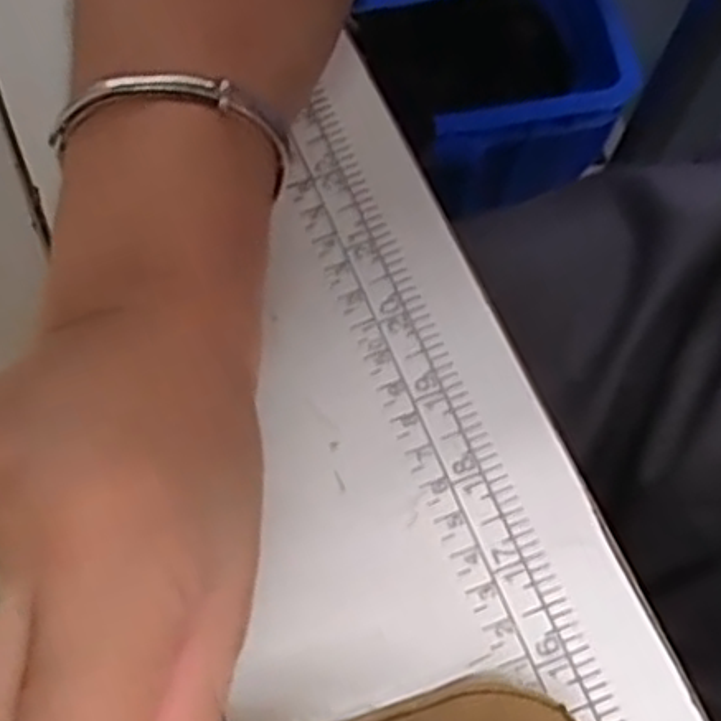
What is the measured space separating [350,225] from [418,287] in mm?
28

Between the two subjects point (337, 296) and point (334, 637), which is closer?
point (334, 637)

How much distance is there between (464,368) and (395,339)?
21mm

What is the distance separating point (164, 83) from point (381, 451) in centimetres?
11.2

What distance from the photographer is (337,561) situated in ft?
0.850

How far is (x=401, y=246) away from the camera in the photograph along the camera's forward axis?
294mm

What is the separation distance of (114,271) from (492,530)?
0.120 m

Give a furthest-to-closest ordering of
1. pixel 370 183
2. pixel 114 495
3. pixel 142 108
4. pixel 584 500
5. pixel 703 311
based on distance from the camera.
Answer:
pixel 703 311 > pixel 370 183 > pixel 584 500 > pixel 142 108 > pixel 114 495

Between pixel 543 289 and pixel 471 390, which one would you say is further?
pixel 543 289

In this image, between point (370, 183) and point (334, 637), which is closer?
point (334, 637)

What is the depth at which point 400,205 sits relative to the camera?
302mm

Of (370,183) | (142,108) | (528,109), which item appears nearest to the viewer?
(142,108)

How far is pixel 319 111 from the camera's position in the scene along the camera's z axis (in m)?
0.303

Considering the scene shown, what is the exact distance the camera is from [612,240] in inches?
19.24

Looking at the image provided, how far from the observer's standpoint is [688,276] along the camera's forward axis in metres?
0.449

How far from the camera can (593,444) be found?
44.8 centimetres

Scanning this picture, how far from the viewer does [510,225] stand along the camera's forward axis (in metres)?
0.502

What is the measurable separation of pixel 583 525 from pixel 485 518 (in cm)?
2.5

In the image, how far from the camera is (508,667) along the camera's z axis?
250mm

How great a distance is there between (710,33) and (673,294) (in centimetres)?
43.6

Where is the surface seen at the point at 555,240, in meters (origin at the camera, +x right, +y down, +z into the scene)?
(0.093, -0.058, 0.491)

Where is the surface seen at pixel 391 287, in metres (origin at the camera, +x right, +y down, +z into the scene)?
(0.009, -0.021, 0.288)

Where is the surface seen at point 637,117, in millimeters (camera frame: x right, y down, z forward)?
(244, -215, 915)
